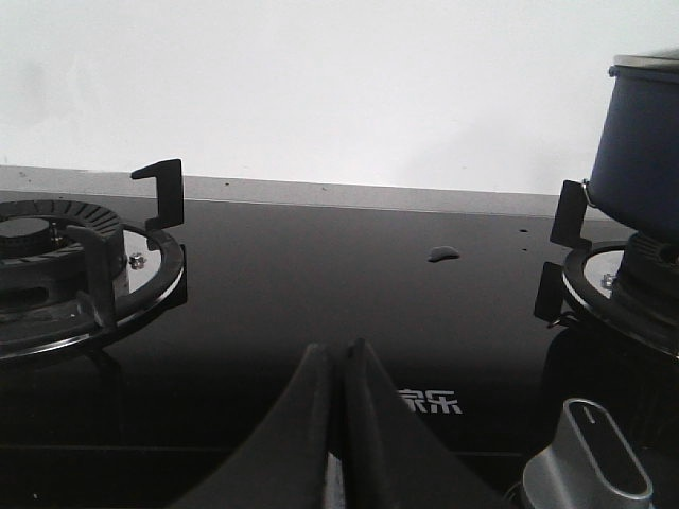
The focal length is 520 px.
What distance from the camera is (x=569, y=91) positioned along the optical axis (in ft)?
1.79

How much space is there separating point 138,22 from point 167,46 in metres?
0.03

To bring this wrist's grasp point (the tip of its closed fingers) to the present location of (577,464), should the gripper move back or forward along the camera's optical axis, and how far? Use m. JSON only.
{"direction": "forward", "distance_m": 0.047}

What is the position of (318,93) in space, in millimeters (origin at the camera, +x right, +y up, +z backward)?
(-22, 142, -531)

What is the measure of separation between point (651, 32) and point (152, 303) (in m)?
0.54

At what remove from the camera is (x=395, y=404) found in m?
0.09

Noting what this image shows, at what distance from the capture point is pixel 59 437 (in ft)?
0.67

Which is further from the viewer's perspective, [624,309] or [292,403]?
[624,309]

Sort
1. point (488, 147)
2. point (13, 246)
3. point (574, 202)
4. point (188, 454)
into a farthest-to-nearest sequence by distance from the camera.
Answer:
point (488, 147)
point (574, 202)
point (13, 246)
point (188, 454)

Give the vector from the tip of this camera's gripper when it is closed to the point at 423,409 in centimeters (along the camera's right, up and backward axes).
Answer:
(3.7, -4.4, -11.4)

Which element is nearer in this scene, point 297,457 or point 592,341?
point 297,457

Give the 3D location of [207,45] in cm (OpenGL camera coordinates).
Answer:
(-12.8, 18.1, -50.6)

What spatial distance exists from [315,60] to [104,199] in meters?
0.24

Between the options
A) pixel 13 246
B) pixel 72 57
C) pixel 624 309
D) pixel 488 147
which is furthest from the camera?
pixel 488 147

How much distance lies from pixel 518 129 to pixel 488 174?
55 millimetres

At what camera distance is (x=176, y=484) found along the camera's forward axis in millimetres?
189

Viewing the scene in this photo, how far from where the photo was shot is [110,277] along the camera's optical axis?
0.815 feet

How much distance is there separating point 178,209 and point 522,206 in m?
0.34

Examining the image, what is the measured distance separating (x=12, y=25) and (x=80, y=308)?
0.36 m

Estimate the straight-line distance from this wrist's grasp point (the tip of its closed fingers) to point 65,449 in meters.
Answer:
0.14

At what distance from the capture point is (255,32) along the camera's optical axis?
505mm

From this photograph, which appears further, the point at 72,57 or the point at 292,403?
the point at 72,57

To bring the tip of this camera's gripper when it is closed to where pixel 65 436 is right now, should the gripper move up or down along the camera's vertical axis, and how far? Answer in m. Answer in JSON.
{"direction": "down", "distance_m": 0.046}

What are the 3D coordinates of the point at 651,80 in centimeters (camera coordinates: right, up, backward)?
(16.2, 8.0, -27.4)

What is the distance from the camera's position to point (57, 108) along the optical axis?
0.52 m

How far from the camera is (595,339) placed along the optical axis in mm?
295

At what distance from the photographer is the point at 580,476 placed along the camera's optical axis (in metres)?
0.16
